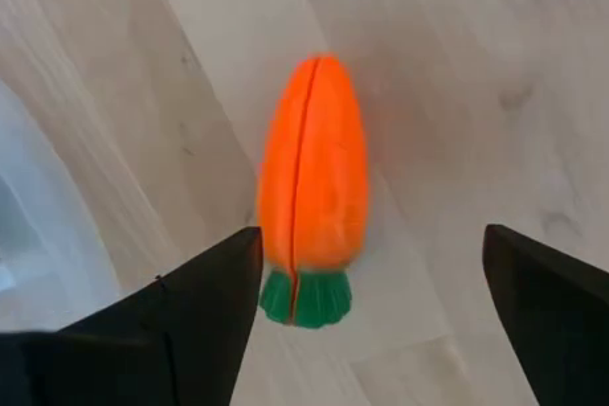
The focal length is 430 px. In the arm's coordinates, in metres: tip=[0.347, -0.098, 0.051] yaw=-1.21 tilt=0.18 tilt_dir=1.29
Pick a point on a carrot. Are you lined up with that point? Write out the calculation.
Carrot: at (311, 192)
Spot straight below the gripper: (379, 181)
Offset right in the image ≈ -0.020 m
Offset up in the image ≈ 0.006 m, ignoring height (the point only appears below the landing spot because of the viewpoint)
Image right, in the arm's axes = (cos(yaw), sin(yaw)) = (cos(-1.21), sin(-1.21)) = (0.353, -0.936)
Image up, in the arm's axes = (-sin(yaw), cos(yaw)) = (0.936, 0.353)
Move = offset right · image right + offset up · image up = -0.020 · (0.353, -0.936) + 0.006 · (0.936, 0.353) = (-0.001, 0.021) m
Target = tip + move = (0.347, -0.098) + (-0.001, 0.021) = (0.346, -0.077) m
Length of the move = √((-0.001)² + 0.021²) = 0.021 m
Lined up (within 0.02 m)? 0.021 ≥ 0.02, so no
